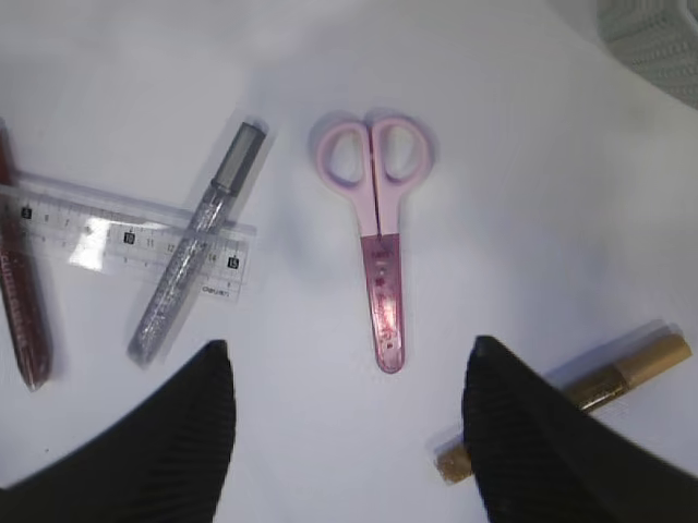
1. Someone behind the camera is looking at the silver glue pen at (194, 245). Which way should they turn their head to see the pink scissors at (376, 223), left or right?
right
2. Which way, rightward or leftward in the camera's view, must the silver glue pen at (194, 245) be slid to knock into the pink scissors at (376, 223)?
rightward
